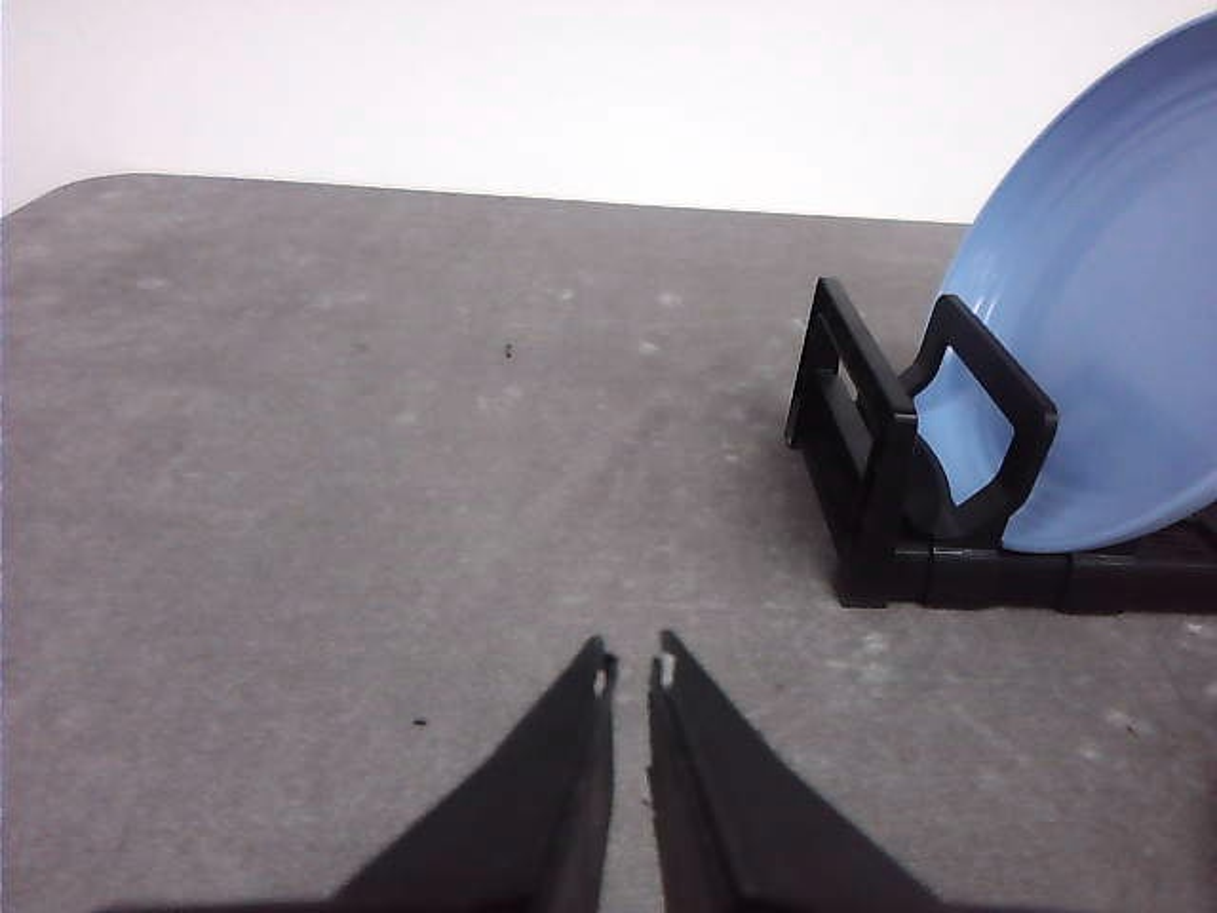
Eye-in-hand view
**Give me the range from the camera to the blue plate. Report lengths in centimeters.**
36.0

